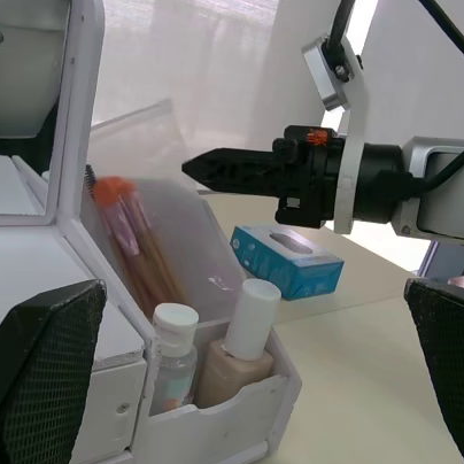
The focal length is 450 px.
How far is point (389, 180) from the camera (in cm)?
26.2
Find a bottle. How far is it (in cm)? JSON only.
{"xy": [175, 319], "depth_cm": 22.9}
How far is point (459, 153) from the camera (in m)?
0.250
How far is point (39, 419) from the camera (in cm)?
6.7
